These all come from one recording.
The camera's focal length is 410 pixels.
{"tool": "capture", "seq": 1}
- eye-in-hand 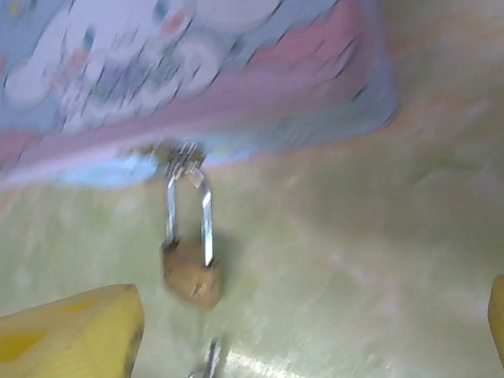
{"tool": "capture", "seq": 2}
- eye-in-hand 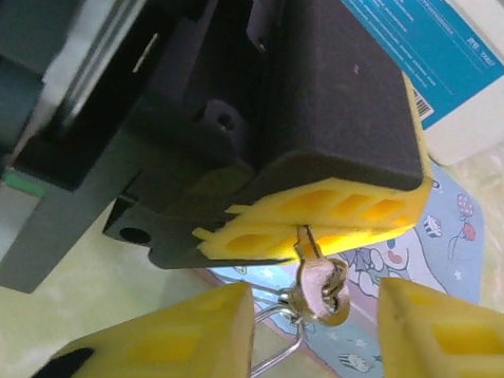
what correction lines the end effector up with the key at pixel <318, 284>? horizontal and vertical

1mm to the right, 5mm up.

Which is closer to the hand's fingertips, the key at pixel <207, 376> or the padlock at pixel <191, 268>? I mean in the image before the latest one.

The padlock.

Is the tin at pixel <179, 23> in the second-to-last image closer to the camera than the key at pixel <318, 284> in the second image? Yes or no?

No.

